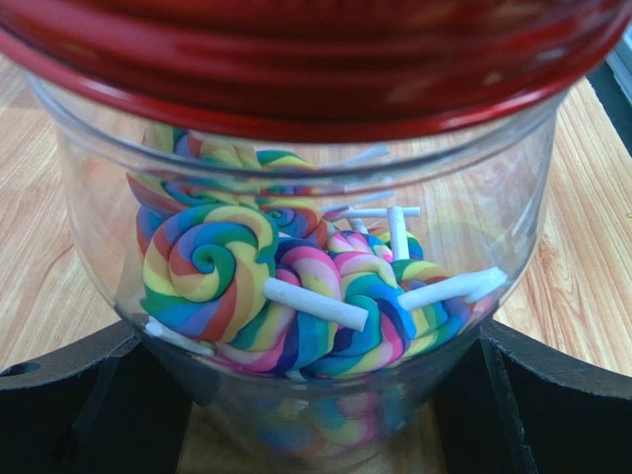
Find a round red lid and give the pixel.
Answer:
[284, 59]

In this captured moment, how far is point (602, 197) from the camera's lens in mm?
192

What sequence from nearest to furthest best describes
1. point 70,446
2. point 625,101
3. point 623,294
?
point 70,446 → point 623,294 → point 625,101

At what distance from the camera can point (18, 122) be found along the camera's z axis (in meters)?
0.21

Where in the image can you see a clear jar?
(313, 246)

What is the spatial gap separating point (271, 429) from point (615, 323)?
0.13 m

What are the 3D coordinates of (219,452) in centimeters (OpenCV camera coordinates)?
(-2.8, 6.3, 12.4)

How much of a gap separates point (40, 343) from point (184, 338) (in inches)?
3.99

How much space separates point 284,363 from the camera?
70 millimetres

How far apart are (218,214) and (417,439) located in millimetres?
97

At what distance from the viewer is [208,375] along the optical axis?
7.7cm

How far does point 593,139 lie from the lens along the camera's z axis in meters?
0.22

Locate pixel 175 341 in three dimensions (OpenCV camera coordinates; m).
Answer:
(-0.024, 0.018, 0.073)

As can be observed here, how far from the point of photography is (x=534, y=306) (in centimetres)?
15.7

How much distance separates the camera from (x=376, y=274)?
0.07 metres

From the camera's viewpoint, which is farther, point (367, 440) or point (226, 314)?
point (367, 440)

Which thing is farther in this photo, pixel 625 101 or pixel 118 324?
pixel 625 101

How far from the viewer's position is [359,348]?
7.1 centimetres

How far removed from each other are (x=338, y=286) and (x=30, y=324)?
12.9 centimetres
